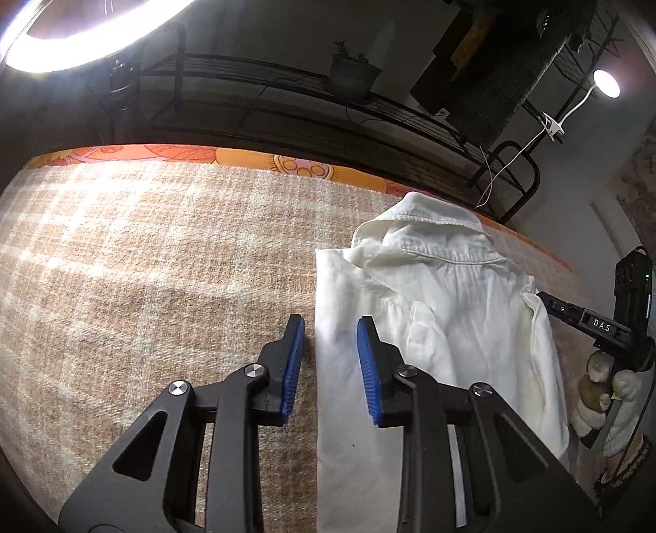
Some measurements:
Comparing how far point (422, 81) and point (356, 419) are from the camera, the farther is point (422, 81).
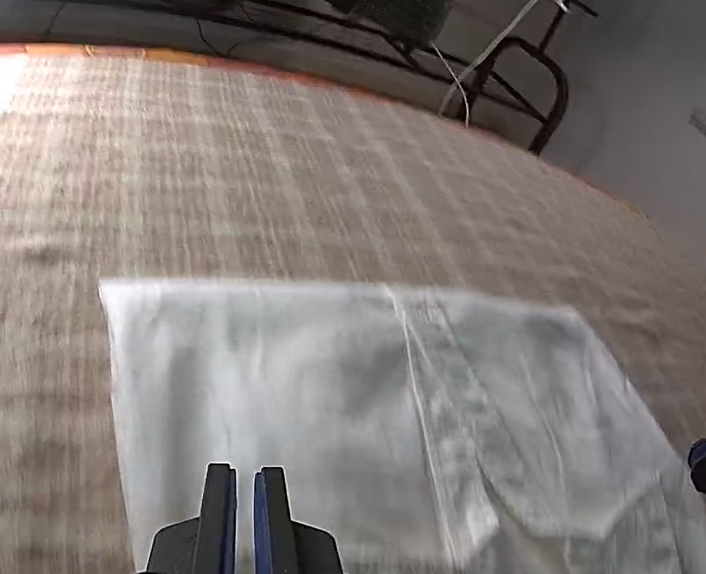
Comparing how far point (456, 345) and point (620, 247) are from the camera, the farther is point (620, 247).
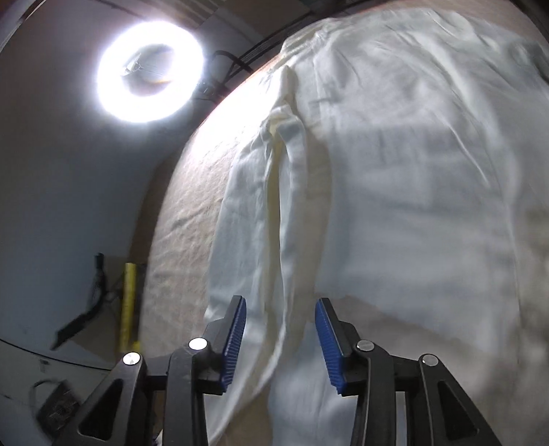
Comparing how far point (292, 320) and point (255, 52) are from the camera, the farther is point (255, 52).
